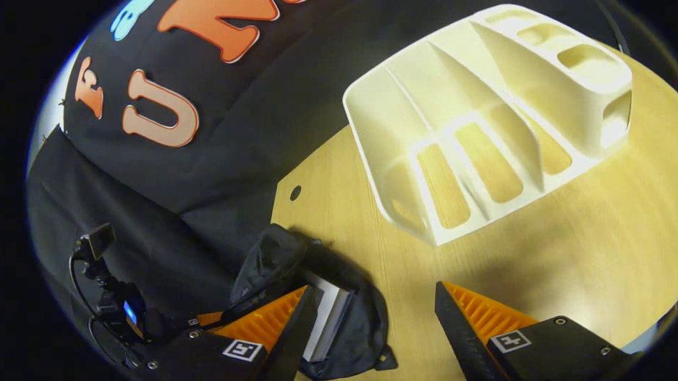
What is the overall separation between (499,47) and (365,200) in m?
0.391

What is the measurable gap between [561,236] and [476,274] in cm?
11.8

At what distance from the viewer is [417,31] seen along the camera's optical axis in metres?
0.373

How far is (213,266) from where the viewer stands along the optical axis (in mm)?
824

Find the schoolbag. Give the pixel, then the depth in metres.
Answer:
[357,324], 0.278 metres

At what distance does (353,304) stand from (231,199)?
2.647 ft

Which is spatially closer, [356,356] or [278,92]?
[356,356]

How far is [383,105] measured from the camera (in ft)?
1.035

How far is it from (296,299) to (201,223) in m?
1.008

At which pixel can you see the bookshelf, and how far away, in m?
(480,125), 0.309 m

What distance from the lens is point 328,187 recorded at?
1.883 ft

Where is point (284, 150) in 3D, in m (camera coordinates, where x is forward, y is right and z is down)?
(0.724, -0.179, -0.145)

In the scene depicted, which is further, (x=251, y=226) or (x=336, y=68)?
(x=251, y=226)

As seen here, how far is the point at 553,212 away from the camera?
0.180 m

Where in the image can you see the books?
(327, 309)

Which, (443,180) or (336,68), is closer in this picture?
(443,180)

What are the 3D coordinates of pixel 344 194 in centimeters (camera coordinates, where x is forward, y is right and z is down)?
(50.8, 1.2, 0.9)

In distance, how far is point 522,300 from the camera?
0.164m

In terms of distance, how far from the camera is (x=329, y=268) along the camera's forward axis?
0.380m

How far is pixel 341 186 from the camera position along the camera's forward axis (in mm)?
531
